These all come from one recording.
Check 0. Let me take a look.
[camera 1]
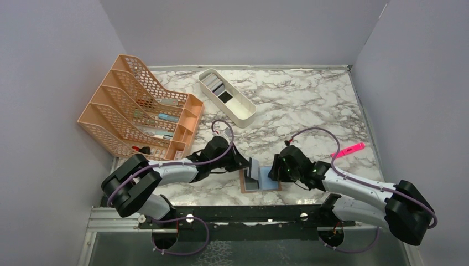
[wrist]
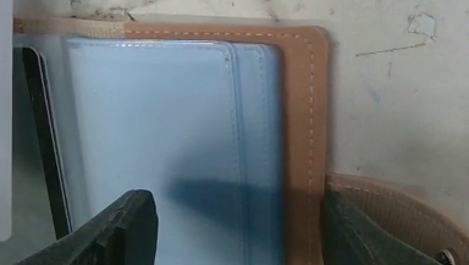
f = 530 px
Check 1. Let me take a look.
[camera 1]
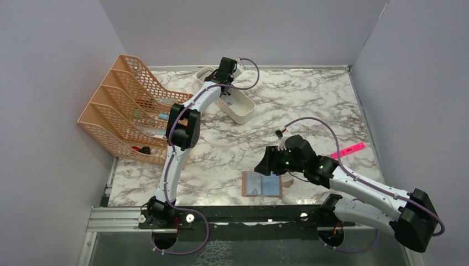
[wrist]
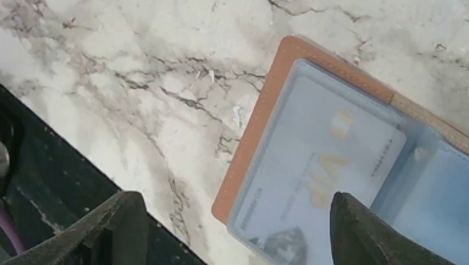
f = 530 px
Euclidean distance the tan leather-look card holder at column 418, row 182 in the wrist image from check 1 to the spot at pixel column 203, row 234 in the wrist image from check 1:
13.5 centimeters
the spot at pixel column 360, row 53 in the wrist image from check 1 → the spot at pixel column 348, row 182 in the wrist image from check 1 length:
5.6 centimeters
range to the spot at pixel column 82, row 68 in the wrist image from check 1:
34.9 centimeters
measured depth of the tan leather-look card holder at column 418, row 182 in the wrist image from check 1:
20.7 centimeters
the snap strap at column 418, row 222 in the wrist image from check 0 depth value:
14.2 centimeters
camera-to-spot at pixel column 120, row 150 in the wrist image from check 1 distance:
33.5 centimeters
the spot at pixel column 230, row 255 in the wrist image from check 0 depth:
16.3 centimeters
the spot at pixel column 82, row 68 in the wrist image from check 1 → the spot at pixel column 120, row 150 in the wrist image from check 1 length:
6.1 centimeters
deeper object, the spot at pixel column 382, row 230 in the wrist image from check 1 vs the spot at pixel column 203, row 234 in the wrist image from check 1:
the spot at pixel column 203, row 234 in the wrist image from check 1
